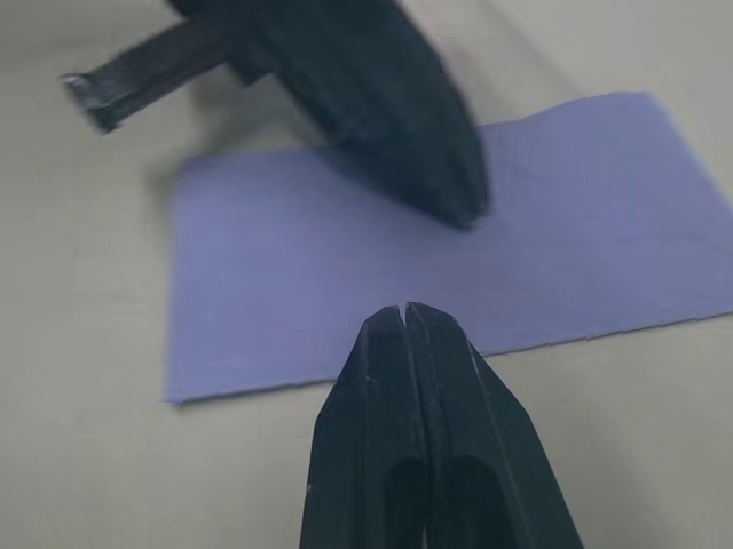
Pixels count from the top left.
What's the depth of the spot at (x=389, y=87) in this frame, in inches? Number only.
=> 4.1
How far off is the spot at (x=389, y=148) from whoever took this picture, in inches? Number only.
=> 4.3
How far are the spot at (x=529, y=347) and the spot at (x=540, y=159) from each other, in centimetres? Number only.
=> 6.1
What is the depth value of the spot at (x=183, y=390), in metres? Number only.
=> 0.092
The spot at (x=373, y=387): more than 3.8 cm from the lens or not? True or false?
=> True.
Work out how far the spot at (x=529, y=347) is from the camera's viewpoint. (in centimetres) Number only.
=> 10.0
